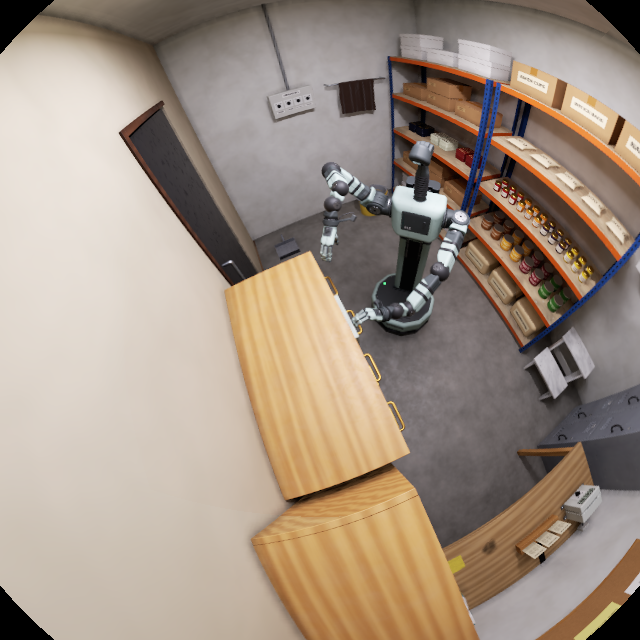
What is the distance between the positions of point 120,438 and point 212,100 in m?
2.409

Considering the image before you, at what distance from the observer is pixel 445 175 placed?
6.454ft

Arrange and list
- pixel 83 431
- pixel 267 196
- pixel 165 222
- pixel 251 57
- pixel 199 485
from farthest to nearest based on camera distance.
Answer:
pixel 267 196
pixel 251 57
pixel 165 222
pixel 199 485
pixel 83 431

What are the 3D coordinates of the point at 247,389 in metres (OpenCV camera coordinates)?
(-0.251, 0.240, 0.820)

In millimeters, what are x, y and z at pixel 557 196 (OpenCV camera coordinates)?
(1791, -931, 1110)

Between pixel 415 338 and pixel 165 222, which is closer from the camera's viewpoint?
pixel 165 222

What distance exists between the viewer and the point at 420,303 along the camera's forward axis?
103.0cm

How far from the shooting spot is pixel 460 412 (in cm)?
168.6

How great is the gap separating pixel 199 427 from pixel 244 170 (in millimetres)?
2450

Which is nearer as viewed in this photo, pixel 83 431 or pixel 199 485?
pixel 83 431

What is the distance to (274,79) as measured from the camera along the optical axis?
4.669 ft

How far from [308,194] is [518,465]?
11.313 feet

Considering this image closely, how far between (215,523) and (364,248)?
2.592 metres

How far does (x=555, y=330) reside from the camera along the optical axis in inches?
64.17

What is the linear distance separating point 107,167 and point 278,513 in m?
1.012

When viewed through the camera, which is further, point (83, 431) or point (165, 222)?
point (165, 222)

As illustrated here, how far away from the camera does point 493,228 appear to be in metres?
1.669

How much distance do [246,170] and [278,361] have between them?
7.110ft

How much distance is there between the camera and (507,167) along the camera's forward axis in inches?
56.92

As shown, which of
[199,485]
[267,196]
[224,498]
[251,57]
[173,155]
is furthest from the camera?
[267,196]

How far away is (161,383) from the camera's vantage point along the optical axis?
39.8 centimetres

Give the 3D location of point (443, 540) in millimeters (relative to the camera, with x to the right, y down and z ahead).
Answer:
(956, 1707, 1234)

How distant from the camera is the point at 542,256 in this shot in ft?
4.746
